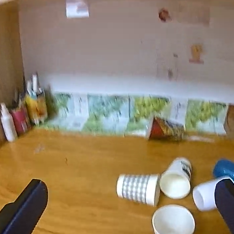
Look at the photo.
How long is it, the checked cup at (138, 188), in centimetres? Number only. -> 9.2
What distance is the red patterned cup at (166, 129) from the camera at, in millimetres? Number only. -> 603
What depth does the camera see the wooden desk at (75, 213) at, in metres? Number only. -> 0.398
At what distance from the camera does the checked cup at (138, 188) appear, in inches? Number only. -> 15.8
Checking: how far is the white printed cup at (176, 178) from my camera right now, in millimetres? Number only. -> 425
